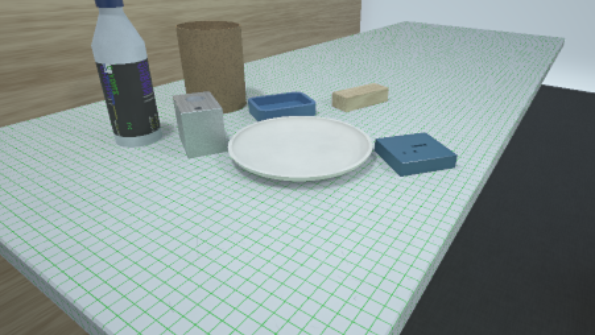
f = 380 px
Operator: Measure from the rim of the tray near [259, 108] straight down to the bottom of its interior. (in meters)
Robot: approximately 0.015 m
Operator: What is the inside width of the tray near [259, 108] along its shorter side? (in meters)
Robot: approximately 0.062 m
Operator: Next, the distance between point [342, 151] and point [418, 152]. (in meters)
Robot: approximately 0.101 m
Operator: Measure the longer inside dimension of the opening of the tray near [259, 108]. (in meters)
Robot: approximately 0.087 m
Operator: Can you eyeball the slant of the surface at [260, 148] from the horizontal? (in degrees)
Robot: approximately 1°
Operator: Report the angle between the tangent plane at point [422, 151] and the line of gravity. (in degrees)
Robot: approximately 89°
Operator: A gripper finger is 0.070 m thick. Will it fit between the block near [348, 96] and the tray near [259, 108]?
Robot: no
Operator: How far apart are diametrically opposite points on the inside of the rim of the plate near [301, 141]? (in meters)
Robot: approximately 0.178 m
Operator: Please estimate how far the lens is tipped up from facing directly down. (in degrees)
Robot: approximately 61°
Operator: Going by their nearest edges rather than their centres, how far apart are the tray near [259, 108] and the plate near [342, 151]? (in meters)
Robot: approximately 0.020 m
